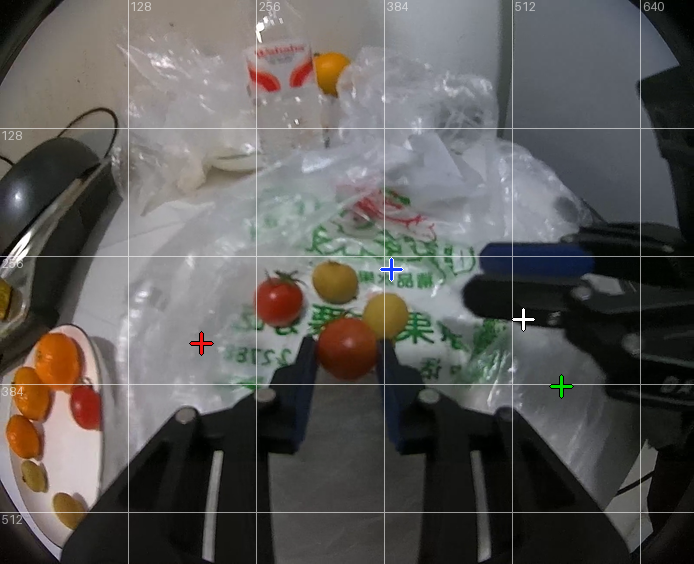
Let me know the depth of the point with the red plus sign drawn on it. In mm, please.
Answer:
120
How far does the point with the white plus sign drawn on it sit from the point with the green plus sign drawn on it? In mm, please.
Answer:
83
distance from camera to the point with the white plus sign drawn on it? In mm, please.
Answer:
78
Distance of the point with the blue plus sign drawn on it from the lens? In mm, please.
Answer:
174
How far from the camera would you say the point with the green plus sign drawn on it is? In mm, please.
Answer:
106
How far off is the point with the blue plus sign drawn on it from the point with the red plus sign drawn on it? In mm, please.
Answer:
124
